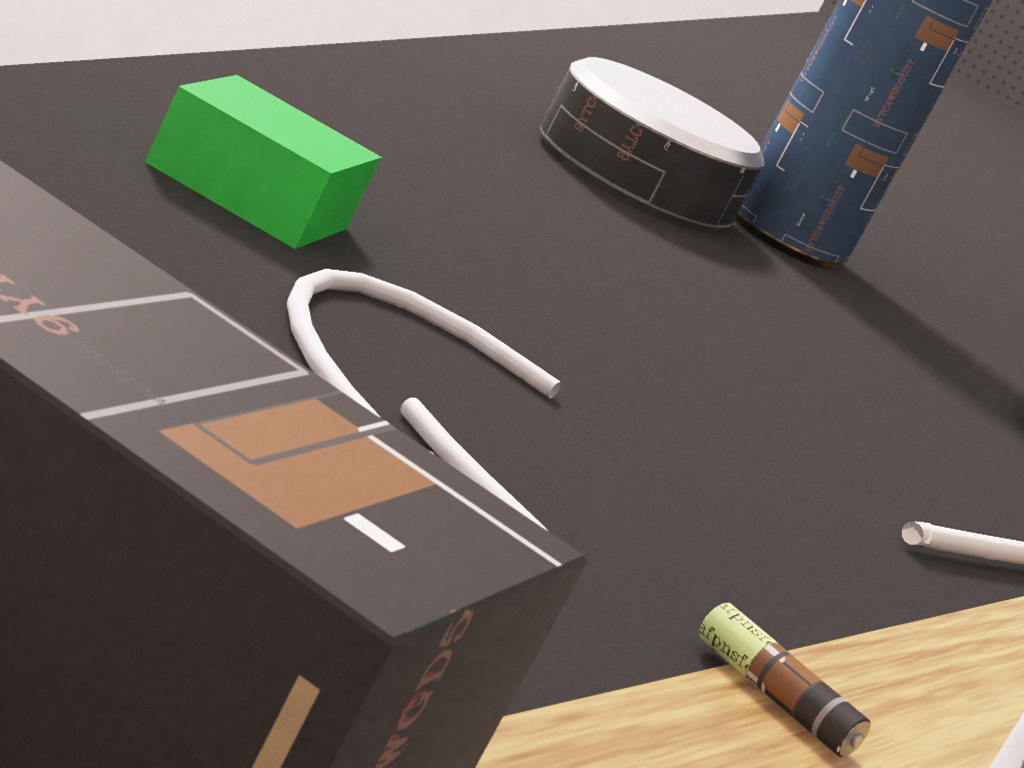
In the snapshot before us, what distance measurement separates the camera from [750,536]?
2.067 feet

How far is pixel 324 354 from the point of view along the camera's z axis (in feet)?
1.926

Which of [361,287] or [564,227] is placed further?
[564,227]

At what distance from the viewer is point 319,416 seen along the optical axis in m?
0.361

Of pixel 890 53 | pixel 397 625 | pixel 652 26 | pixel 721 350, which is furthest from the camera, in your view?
pixel 652 26

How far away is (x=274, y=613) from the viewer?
1.018 feet

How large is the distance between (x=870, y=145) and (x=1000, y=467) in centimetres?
17.6

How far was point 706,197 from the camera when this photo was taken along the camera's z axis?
0.908 metres

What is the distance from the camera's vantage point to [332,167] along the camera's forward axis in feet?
2.191

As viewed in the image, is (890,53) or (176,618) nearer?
(176,618)

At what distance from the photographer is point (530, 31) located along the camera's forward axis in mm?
1133

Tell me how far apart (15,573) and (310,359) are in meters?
0.263

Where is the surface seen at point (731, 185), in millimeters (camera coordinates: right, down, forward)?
(84, -76, 912)

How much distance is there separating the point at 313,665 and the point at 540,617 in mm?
56

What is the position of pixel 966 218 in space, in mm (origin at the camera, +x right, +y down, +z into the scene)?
(234, -85, 1231)

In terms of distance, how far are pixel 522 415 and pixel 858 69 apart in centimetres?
35.1

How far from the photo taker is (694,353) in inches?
30.06
